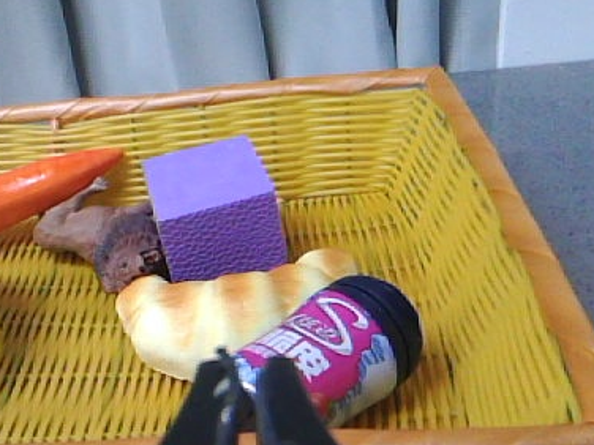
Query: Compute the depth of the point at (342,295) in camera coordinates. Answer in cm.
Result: 30.5 cm.
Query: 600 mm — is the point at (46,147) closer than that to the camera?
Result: Yes.
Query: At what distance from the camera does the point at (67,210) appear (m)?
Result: 0.429 m.
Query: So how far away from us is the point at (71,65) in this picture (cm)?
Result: 63.5 cm.
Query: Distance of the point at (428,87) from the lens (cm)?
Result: 43.4 cm.
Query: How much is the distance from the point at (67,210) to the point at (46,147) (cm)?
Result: 6.3 cm.
